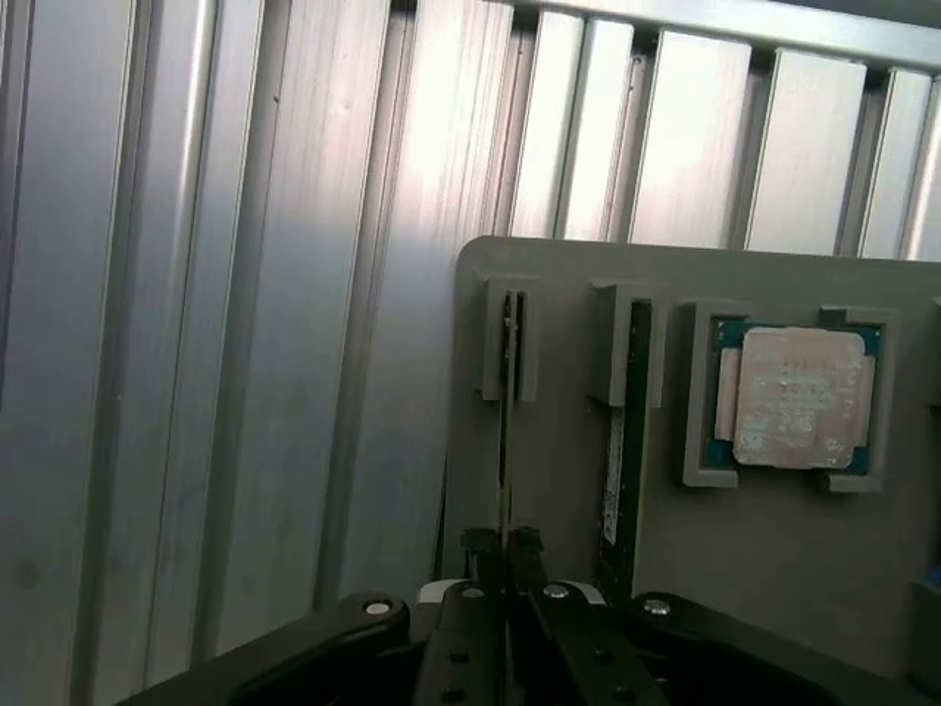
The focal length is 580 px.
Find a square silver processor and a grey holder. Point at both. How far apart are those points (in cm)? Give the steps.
Square silver processor: pixel (803, 394), depth ~ 17.6 cm
Grey holder: pixel (766, 568), depth ~ 19.4 cm
Offset in the image plane ~ 6.0 cm
Depth offset = 19.4 - 17.6 = 1.8 cm
Total distance = sqrt(offset in the image plane**2 + depth offset**2) = sqrt(6.0**2 + 1.8**2) = 6.3 cm
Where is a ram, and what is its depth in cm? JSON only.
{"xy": [509, 386], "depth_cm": 16.3}
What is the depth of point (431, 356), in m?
0.193
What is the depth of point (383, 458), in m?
0.194
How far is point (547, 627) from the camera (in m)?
0.093
